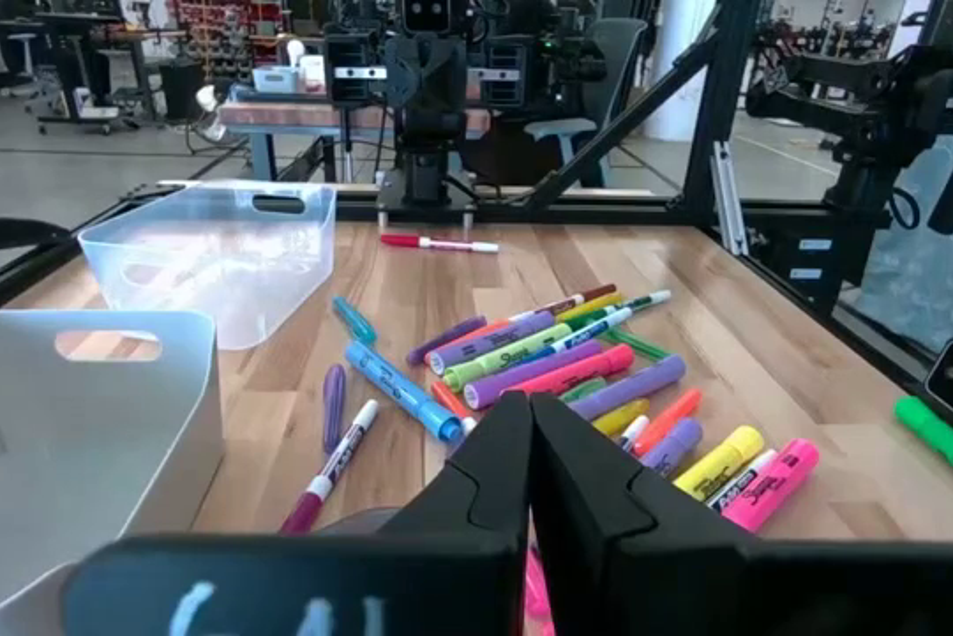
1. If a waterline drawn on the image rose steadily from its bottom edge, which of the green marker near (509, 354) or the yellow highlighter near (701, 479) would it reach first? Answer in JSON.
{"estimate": "the yellow highlighter"}
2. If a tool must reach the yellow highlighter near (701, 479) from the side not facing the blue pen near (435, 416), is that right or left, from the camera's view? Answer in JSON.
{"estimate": "right"}
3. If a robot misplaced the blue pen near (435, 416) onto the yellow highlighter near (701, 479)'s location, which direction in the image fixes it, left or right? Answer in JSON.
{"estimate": "left"}
